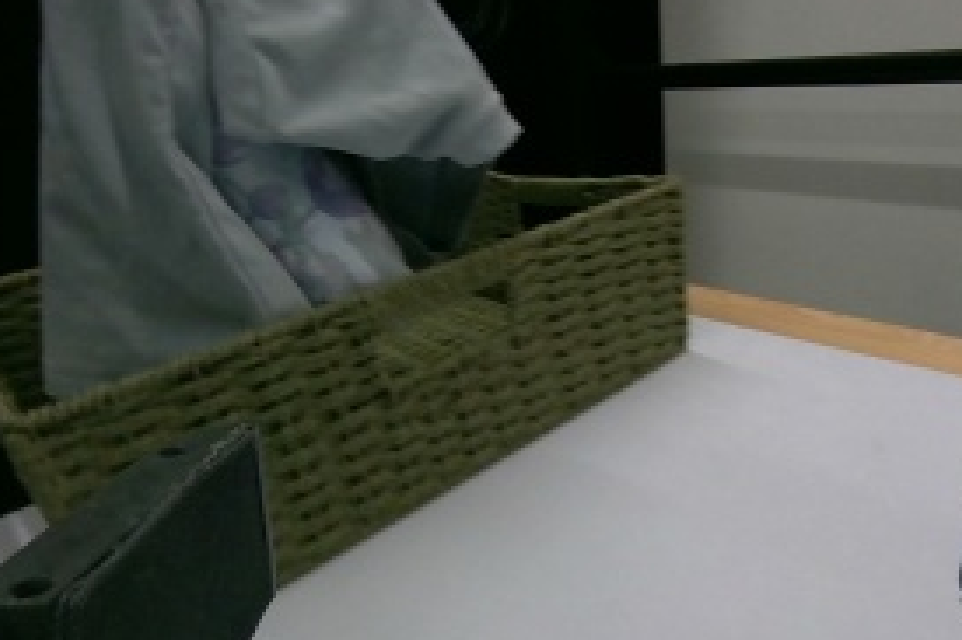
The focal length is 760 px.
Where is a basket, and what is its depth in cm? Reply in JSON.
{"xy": [386, 368], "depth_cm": 36.8}
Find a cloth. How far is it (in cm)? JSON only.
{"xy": [211, 159], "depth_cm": 31.4}
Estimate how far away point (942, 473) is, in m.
0.362
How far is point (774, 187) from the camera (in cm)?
164.5
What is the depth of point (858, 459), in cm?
38.2
